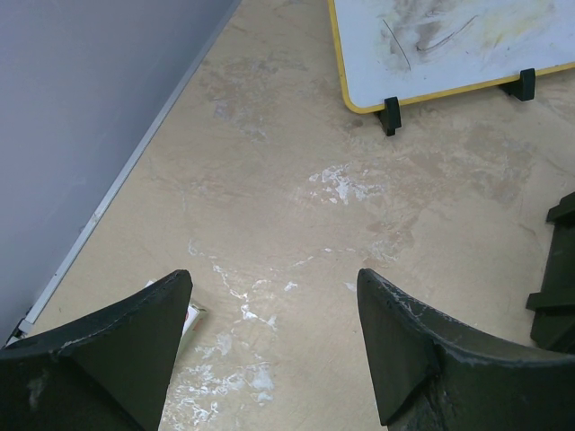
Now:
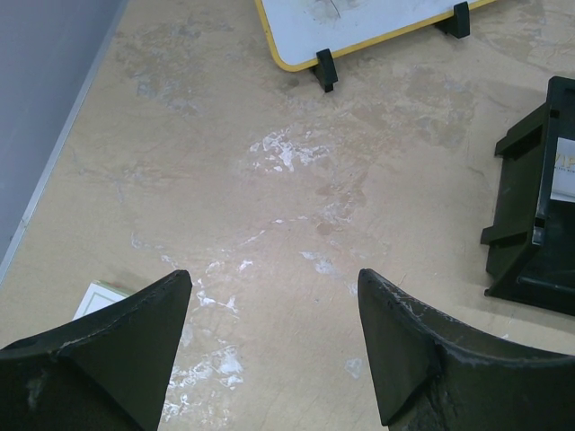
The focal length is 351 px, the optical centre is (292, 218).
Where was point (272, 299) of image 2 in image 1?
[312, 323]
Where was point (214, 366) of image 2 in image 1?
[247, 380]
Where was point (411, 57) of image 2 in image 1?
[472, 113]
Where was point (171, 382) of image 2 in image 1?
[204, 388]
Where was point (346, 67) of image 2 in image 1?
[409, 115]
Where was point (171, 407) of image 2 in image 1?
[200, 412]
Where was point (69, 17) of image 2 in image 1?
[168, 44]
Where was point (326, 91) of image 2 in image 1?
[388, 134]
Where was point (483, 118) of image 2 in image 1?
[540, 178]
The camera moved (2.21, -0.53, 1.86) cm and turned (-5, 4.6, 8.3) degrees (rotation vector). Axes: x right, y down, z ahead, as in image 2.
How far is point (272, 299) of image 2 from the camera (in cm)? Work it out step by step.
Match in image 1: (312, 323)
Lens distortion: small
Corrected for the turn = (312, 323) rotated by (5, -4.6, -8.3) degrees = (296, 288)
Shift in x = 296 - 272 = 24 px
Pixels from centre = 296 - 292 = 4 px
Depth = (focal length · move right - pixels from centre · move ahead) / shift = (351 · 2.21 - 4 · 1.86) / 24 = (775.71 - 7.44) / 24 = 768.27 / 24 = 32.0 cm
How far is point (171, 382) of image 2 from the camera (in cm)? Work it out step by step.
Match in image 1: (204, 388)
Lens distortion: small
Corrected for the turn = (204, 388) rotated by (5, -4.6, -8.3) degrees = (201, 367)
Shift in x = 201 - 171 = 30 px
Pixels from centre = 201 - 292 = -91 px
Depth = (focal length · move right - pixels from centre · move ahead) / shift = (351 · 2.21 - (-91) · 1.86) / 30 = (775.71 - (-169.26)) / 30 = 944.97 / 30 = 31.5 cm
